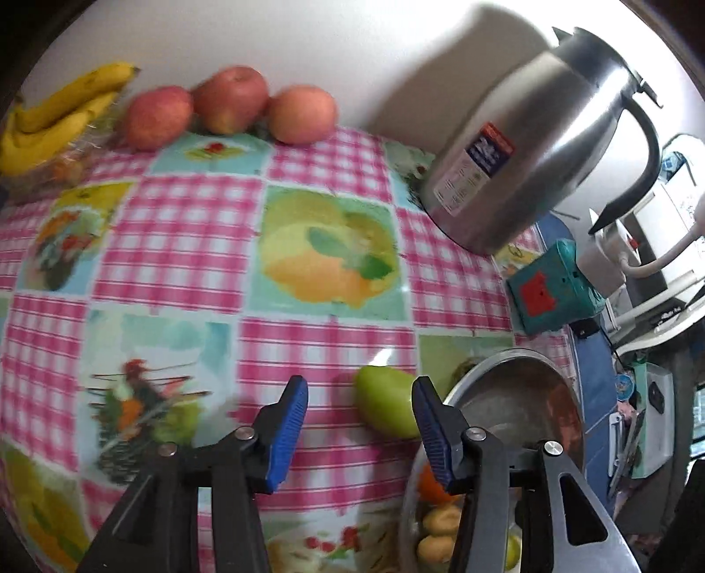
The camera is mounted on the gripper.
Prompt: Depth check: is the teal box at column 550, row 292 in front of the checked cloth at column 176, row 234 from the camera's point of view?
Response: No.

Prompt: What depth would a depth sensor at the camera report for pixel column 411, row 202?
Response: 26.0 centimetres.

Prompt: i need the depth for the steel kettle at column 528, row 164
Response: 16.3 centimetres.

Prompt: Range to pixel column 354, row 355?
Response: 17.8 centimetres.

